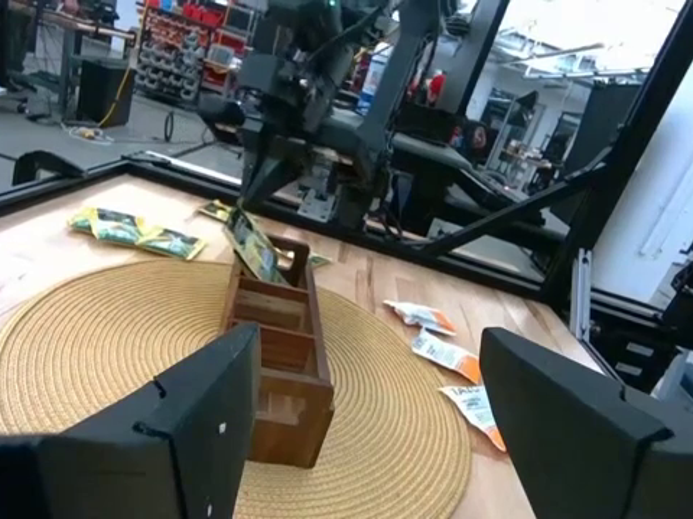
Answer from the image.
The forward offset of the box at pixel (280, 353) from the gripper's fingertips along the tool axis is 195 mm.
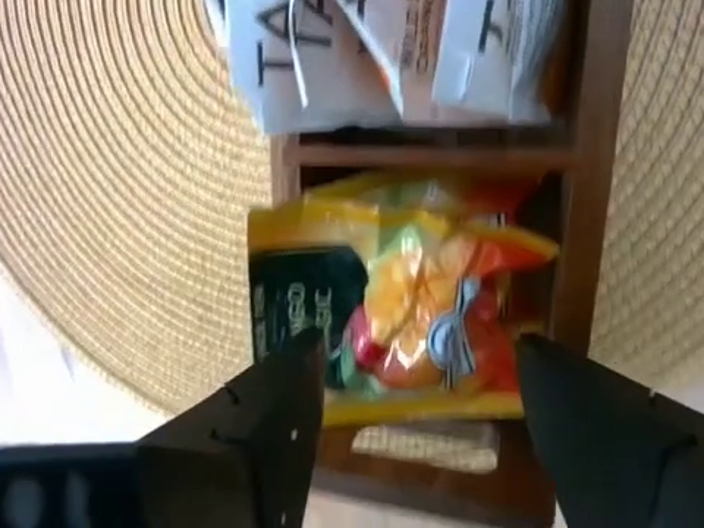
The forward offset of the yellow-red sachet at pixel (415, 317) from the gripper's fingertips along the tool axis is 13 mm.
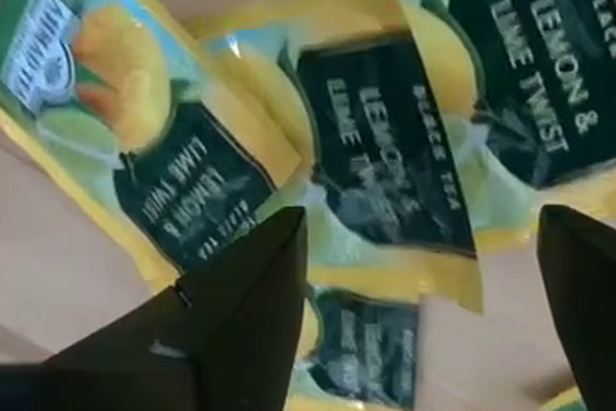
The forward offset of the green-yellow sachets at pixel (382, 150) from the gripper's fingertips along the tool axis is 22 mm.
